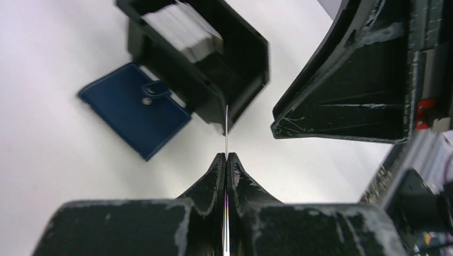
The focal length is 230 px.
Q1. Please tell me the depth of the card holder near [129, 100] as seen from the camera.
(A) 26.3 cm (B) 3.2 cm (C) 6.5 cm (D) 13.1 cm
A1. (A) 26.3 cm

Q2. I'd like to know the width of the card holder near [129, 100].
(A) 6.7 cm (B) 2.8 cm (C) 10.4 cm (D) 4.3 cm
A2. (C) 10.4 cm

